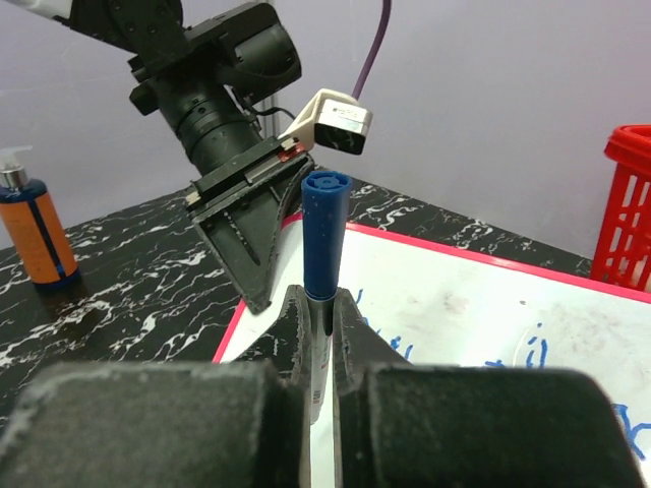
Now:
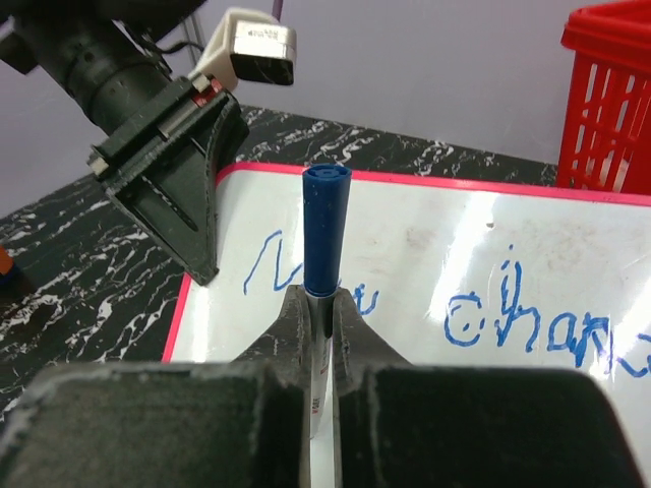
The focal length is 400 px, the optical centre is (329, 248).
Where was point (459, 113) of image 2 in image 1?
[502, 197]
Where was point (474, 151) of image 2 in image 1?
[512, 235]
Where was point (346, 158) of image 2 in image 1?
[389, 222]
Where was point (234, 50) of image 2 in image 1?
[319, 121]
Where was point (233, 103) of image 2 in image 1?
[310, 163]
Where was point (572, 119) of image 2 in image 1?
[609, 220]
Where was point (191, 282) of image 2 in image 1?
[245, 309]
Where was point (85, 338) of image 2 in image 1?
[128, 346]
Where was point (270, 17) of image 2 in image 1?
[352, 99]
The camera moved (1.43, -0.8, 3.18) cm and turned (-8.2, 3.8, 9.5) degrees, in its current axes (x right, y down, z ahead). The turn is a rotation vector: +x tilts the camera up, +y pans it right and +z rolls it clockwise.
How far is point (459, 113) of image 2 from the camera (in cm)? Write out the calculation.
In image 1: (502, 197)
Lens distortion: small
With the camera's turn undone = (502, 197) rotated by (8.2, -3.8, -9.5) degrees = (461, 113)
Shift in x = 461 - 459 = 2 px, too small to triangulate
Depth ~ 63.0 cm
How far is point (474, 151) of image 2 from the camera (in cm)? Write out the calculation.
In image 1: (512, 235)
Lens distortion: small
With the camera's turn undone = (512, 235) rotated by (8.2, -3.8, -9.5) degrees = (475, 151)
Shift in x = 475 - 474 = 1 px, too small to triangulate
Depth ~ 63.9 cm
